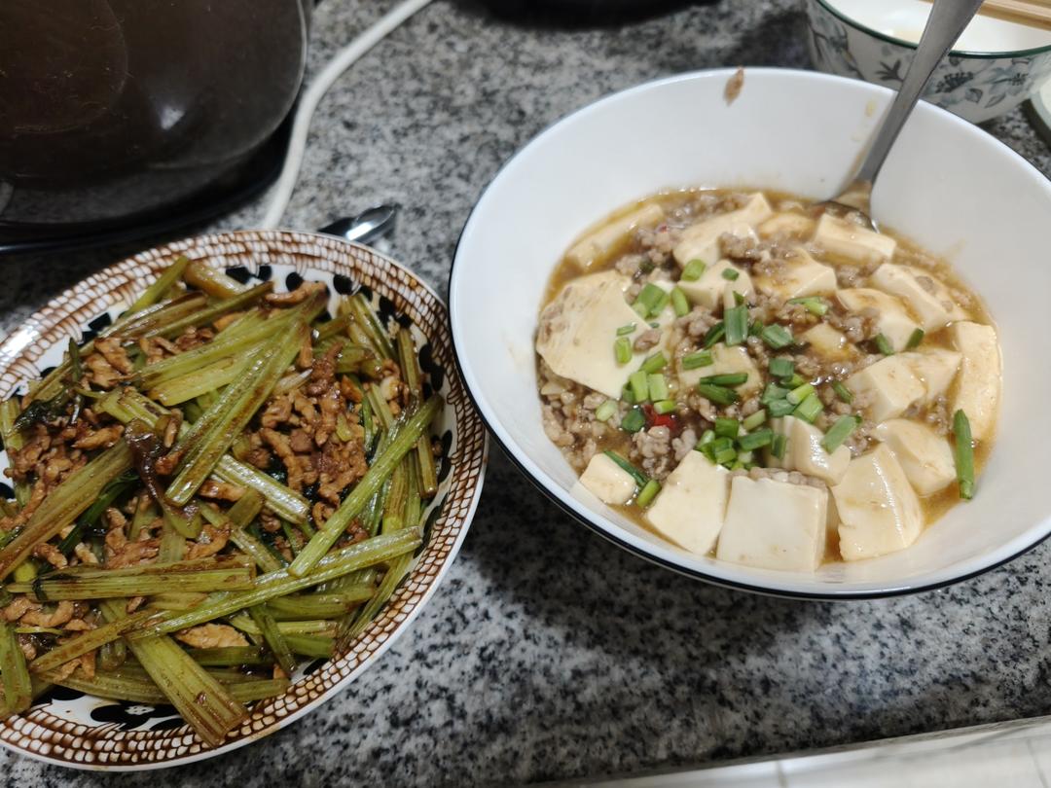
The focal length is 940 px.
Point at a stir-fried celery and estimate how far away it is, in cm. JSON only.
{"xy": [140, 579], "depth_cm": 29.7}
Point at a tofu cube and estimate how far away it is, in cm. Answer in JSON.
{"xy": [590, 332], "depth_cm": 32.9}
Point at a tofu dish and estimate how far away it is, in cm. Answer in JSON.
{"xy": [766, 378], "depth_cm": 33.0}
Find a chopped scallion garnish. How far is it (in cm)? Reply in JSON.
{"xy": [963, 454], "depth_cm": 31.2}
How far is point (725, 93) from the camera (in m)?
0.365
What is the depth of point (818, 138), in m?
0.370
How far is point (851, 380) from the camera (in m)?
0.326
